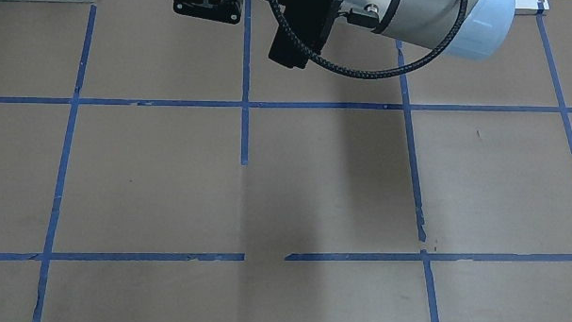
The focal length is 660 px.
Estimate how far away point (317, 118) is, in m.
0.959
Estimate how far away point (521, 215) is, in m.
0.902
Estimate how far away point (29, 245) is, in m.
0.844
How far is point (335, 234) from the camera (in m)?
0.871
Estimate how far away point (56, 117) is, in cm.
94.4
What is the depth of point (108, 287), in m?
0.826
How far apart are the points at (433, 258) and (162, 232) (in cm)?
35.8
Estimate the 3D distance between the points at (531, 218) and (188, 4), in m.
0.571
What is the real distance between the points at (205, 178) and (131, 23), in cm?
30.6
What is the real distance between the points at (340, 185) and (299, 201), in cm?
6.3
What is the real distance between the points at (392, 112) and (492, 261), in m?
0.259
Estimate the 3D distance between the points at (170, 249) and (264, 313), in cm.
14.9
